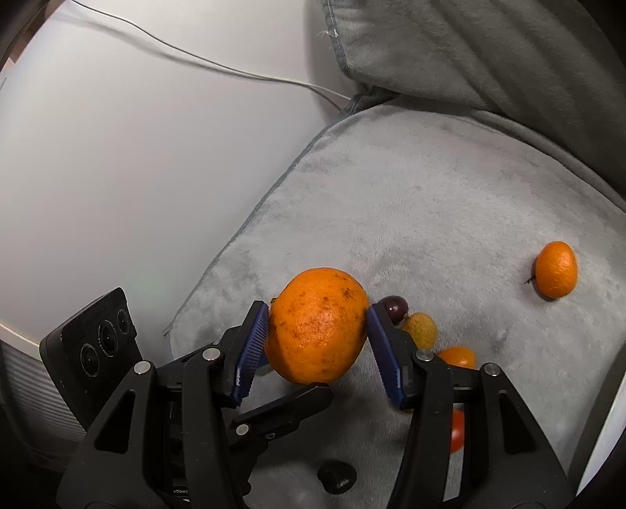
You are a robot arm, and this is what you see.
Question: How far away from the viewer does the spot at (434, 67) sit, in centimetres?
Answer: It's about 17.4 centimetres away.

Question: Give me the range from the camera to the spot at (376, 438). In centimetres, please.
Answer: It's roughly 12.1 centimetres from the lens.

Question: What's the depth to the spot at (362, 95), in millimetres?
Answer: 269 millimetres or so.

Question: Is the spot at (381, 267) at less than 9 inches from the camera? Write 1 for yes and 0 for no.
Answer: 1

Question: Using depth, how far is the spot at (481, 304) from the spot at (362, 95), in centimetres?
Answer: approx 28.0 centimetres

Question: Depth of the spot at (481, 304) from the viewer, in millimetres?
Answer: Close to 132 millimetres.

